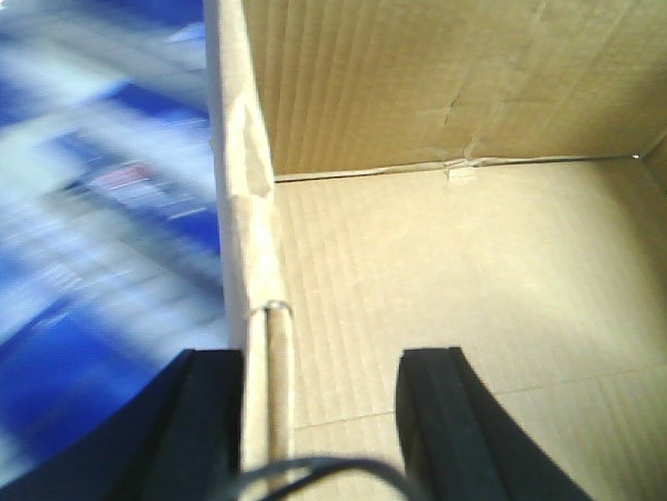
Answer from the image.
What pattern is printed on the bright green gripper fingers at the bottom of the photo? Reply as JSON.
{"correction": "The gripper fingers are black, not bright green.", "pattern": null}

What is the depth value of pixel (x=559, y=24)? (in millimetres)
roughly 268 mm

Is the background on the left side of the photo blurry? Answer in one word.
Yes

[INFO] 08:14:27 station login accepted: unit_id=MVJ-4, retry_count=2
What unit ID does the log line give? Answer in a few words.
Unit ID MVJ-4

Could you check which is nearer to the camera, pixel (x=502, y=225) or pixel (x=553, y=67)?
pixel (x=553, y=67)

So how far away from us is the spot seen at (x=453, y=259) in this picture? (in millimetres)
roughly 329 mm

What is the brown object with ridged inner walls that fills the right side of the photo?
It is an open cardboard box.

